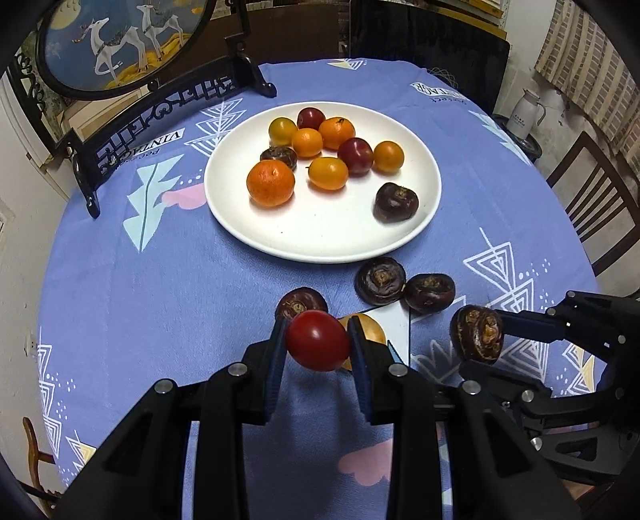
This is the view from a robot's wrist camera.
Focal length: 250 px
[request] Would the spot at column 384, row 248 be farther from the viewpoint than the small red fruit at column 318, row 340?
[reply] Yes
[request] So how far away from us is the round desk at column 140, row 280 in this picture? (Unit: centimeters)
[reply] 21.5
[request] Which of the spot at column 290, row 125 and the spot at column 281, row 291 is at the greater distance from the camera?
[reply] spot at column 290, row 125
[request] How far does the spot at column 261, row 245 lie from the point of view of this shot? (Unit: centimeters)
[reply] 18.8
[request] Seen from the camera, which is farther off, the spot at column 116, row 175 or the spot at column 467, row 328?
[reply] spot at column 116, row 175
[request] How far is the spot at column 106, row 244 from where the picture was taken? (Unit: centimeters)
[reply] 23.8
